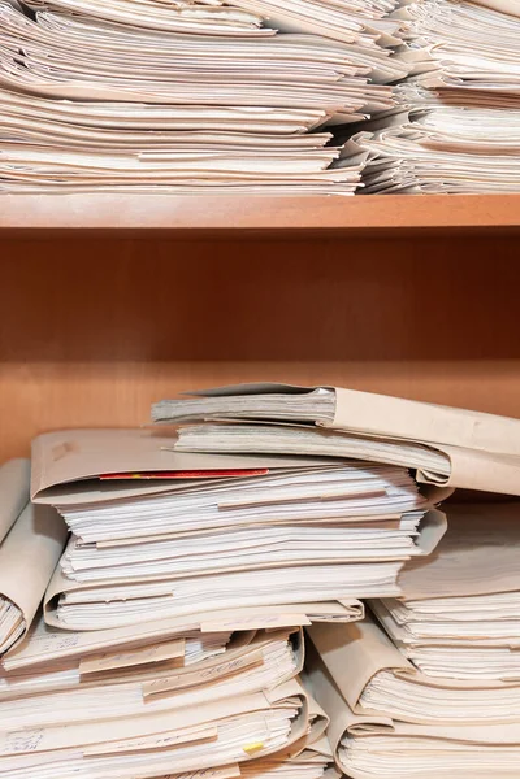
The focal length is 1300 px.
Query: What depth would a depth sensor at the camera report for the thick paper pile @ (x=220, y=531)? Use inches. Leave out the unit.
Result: 32.1
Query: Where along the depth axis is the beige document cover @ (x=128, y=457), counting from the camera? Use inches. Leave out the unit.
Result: 32.9
